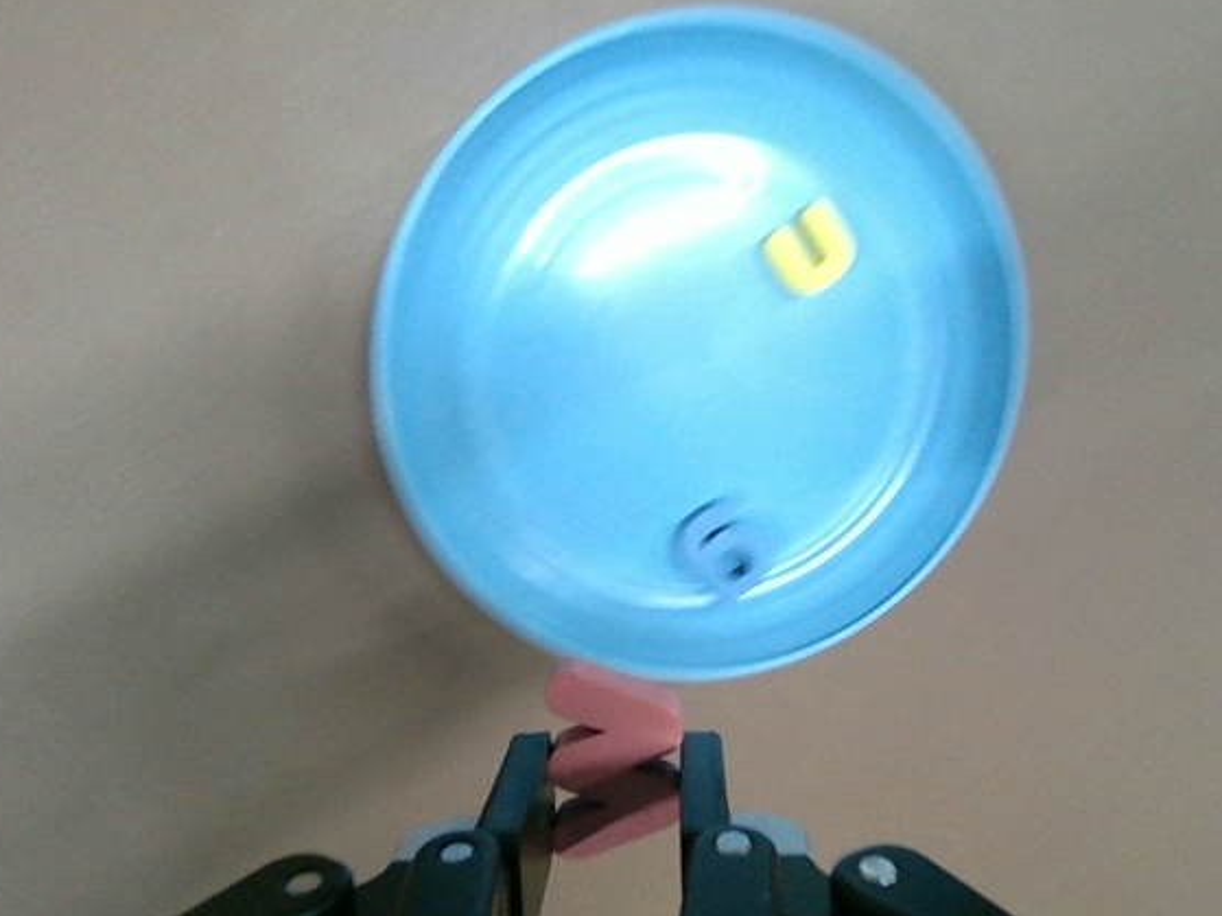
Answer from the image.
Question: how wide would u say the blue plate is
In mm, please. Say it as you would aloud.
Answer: one hundred ninety-eight millimetres

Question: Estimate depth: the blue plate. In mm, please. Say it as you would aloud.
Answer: two hundred seventy-one millimetres

